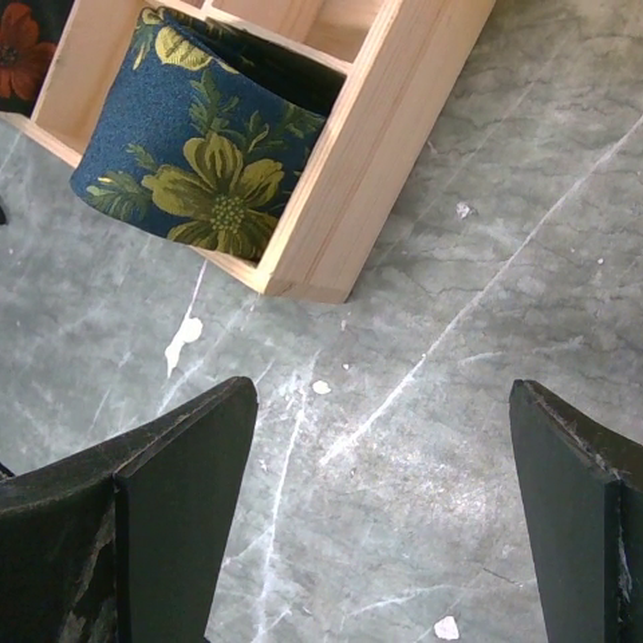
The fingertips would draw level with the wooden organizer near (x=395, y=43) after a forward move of 11 cm.
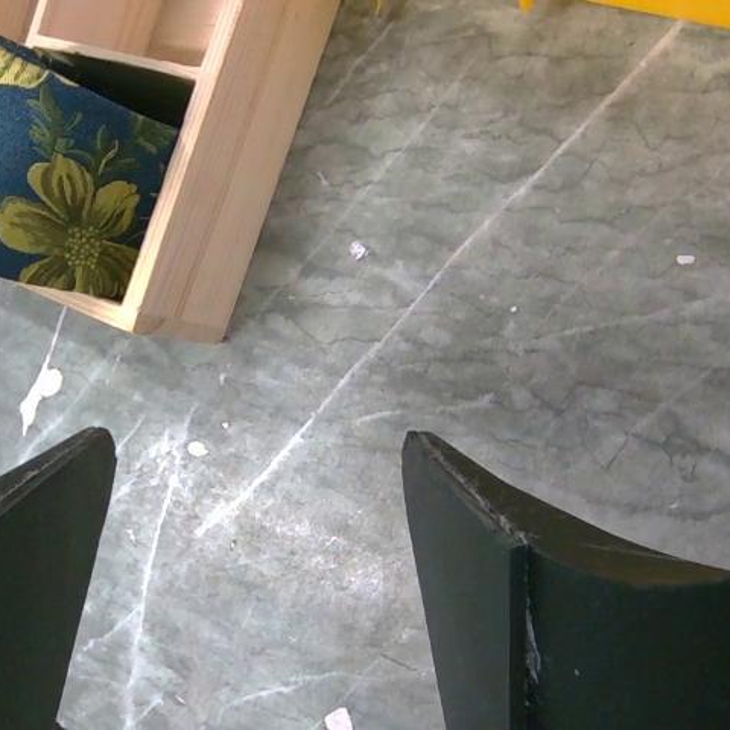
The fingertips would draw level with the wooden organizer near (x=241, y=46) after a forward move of 12 cm.
